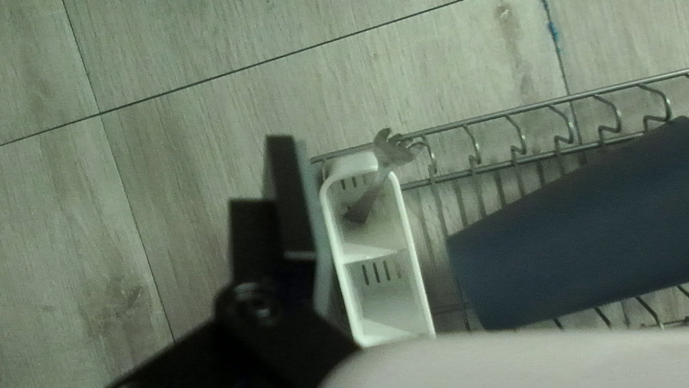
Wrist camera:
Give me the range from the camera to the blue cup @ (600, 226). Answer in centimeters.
The blue cup @ (600, 226) sits about 44.8 centimeters away.

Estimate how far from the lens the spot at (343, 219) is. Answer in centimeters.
Close to 48.2 centimeters.

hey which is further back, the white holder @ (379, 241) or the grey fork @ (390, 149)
The grey fork is further away.

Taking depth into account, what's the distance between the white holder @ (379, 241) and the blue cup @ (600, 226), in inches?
It's about 4.8 inches.

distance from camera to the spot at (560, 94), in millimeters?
The depth is 511 millimeters.

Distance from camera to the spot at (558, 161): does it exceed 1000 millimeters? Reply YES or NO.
NO.

